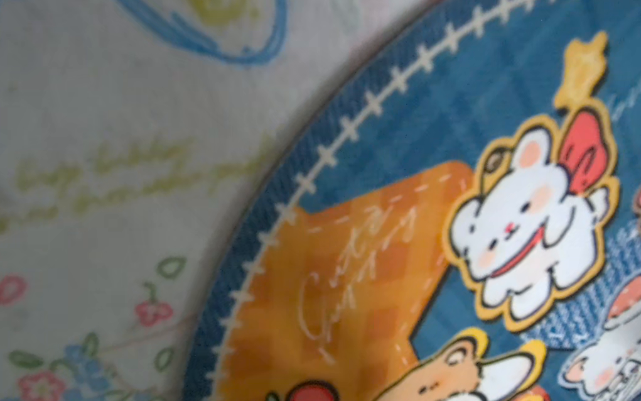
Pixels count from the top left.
Prompt: Who is nearer to the camera, the spot at (553, 386) or the spot at (449, 40)?
Response: spot at (449, 40)

Prompt: Tell me the distance between the camera and the spot at (560, 354). I need it in mm. Leave out the unit.
Response: 117

Prompt: Report the depth value at the spot at (248, 103). I need it in mm. Leave out the unit.
Response: 66

